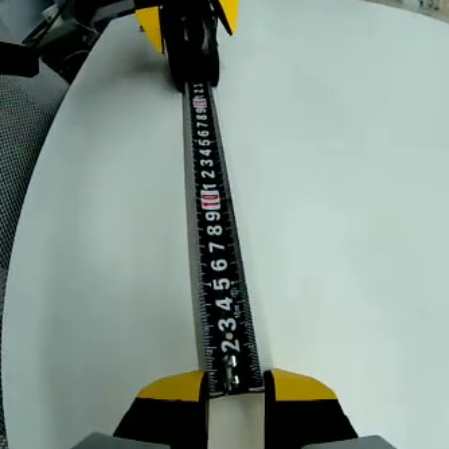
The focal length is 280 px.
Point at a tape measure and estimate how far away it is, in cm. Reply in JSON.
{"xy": [226, 331], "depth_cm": 11.8}
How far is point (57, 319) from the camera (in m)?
0.134
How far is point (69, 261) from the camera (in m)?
0.151
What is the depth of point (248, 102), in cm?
21.3
